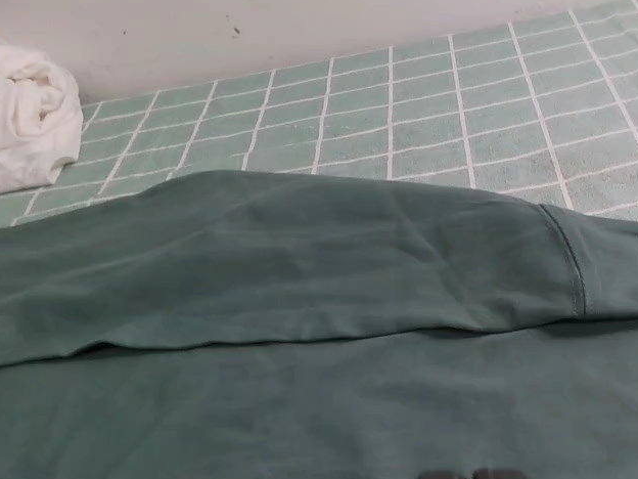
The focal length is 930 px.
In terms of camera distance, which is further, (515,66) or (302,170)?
(515,66)

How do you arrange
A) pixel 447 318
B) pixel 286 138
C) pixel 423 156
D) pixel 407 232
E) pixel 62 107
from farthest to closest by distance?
pixel 62 107
pixel 286 138
pixel 423 156
pixel 407 232
pixel 447 318

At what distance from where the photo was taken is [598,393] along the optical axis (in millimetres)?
336

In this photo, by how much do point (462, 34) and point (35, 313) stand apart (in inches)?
16.10

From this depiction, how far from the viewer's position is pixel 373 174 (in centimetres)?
55.3

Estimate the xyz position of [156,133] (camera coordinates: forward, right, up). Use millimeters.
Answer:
(706, -116, 76)

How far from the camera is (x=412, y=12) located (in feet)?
2.445

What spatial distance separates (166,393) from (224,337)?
0.130 feet

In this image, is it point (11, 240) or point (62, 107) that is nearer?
point (11, 240)

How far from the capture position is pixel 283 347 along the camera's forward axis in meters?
0.418

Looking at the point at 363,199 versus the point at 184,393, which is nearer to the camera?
the point at 184,393

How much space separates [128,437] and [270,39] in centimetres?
45.2

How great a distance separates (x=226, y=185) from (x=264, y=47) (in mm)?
256

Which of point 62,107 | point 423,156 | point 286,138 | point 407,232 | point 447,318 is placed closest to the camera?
point 447,318

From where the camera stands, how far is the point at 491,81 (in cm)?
63.6

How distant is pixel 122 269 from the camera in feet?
1.615

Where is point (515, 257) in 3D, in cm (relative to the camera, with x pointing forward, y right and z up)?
(40.8, 8.8, -0.8)

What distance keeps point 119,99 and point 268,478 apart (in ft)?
1.679

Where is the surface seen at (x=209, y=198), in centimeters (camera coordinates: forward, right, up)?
(54.3, -6.2, 2.3)

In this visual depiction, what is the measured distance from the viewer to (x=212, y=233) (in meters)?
0.492

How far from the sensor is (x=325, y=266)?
18.05 inches

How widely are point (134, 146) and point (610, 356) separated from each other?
0.432 m

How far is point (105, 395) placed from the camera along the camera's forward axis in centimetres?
42.1
